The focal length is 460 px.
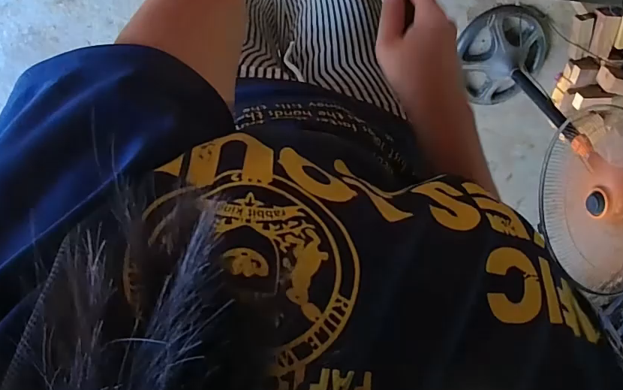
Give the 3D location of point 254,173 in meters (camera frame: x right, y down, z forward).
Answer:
(-0.022, -0.008, 0.184)

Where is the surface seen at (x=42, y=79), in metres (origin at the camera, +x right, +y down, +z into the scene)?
(-0.151, -0.057, 0.220)

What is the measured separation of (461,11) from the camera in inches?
52.23

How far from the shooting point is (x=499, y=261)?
21.6cm

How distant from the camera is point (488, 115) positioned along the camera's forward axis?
170.1 centimetres

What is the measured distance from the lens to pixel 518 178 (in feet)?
6.649

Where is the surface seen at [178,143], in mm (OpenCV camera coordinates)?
(-57, -21, 191)

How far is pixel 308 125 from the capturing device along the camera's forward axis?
0.347 m

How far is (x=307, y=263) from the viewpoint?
16.3 centimetres

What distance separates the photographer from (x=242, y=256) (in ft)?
0.512

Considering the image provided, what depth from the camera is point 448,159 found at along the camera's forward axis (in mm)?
358

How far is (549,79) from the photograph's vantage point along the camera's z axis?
1609 mm
